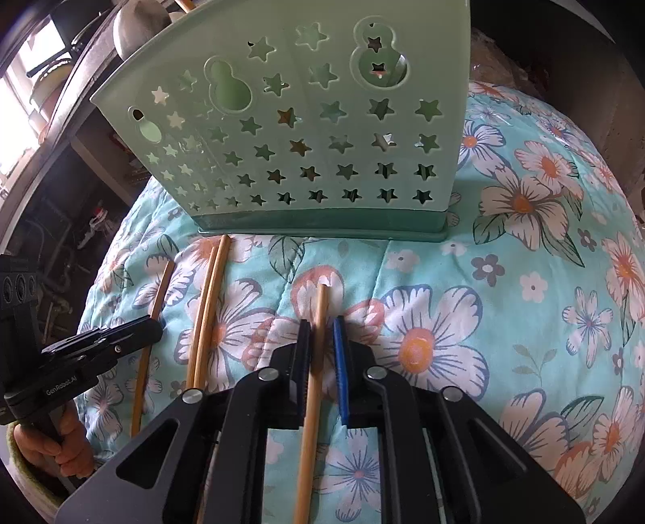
How long would a straight line from the surface at (238, 195) to the surface at (498, 182) be? Use inches. Tell me briefly. Close to 6.7 inches.
How long would a straight line from the surface at (464, 269) to the surface at (235, 161) be? Use inches. Tell me briefly. Close to 5.1 inches.
How long would a straight line from the surface at (492, 394) to the surface at (304, 406) be? Use inches. Tell me briefly. Close to 3.3 inches.
Give the depth of the surface at (464, 269) relative to the camera. Use inches. Answer in a sentence. The surface at (464, 269) sits about 4.3 inches away.
What's nearer the camera in this picture, the surface at (238, 195) or the surface at (492, 394)? Answer in a sentence. The surface at (492, 394) is the nearer one.
What is the distance between the camera and the surface at (304, 406)? Use inches. Tell me briefly. 2.7 inches.
